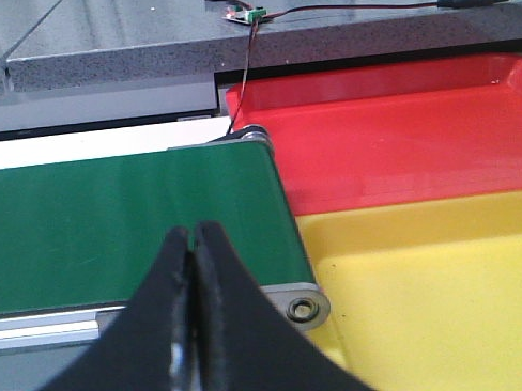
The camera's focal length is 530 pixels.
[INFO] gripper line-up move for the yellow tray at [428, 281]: 15.0 cm to the right, then 14.5 cm down.
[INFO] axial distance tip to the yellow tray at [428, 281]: 18.7 cm.
